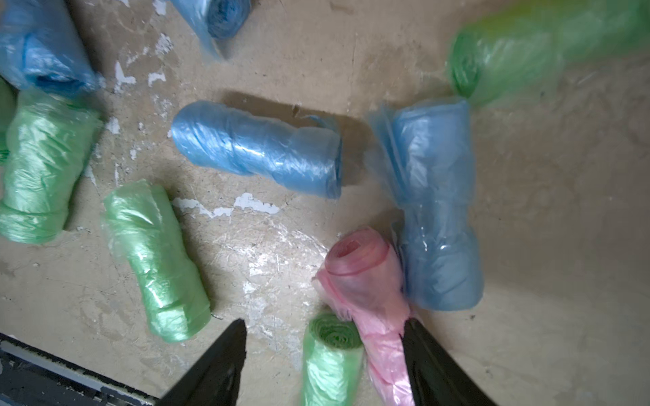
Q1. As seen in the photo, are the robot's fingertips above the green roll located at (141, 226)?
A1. No.

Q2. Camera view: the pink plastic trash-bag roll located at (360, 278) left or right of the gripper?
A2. Going by the photo, right.

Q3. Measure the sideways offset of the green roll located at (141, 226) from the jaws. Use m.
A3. Probably 0.123 m to the left.

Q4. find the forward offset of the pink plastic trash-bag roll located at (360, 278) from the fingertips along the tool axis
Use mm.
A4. Around 27 mm forward.

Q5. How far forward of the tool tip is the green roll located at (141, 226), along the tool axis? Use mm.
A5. The green roll located at (141, 226): 66 mm.

